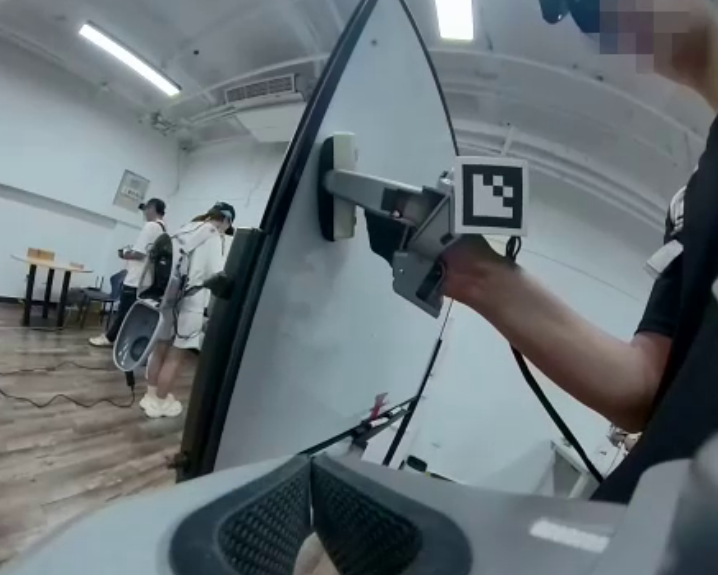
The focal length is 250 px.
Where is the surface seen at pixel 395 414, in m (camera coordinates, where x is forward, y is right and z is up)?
(0.868, 0.152, -0.476)

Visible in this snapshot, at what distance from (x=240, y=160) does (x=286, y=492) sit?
14.035 ft

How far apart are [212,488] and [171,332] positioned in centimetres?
180.6

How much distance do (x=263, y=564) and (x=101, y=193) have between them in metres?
4.695

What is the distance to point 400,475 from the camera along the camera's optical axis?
0.259 ft

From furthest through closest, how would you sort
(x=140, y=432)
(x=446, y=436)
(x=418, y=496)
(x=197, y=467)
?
(x=446, y=436), (x=140, y=432), (x=197, y=467), (x=418, y=496)

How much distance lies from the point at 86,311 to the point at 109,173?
2157 millimetres

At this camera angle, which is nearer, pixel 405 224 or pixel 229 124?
pixel 405 224

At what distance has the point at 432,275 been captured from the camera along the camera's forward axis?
0.260m

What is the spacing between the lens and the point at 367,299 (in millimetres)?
489

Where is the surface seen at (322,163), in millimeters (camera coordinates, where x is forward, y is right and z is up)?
(269, -36, 139)

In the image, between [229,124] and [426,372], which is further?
[229,124]

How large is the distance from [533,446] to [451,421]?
835 millimetres

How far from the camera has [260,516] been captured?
0.179 feet

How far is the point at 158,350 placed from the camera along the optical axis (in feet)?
4.510

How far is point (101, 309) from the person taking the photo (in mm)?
2247

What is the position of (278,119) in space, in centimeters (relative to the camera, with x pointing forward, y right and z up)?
(286.4, -92.4, 219.5)

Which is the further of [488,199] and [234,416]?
[234,416]

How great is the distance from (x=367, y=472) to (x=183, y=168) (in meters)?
5.229

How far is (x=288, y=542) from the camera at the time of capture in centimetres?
6.2

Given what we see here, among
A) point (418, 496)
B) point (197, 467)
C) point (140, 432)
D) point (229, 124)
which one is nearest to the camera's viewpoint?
point (418, 496)

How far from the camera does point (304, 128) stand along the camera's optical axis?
268 millimetres

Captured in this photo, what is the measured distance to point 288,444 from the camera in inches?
14.23
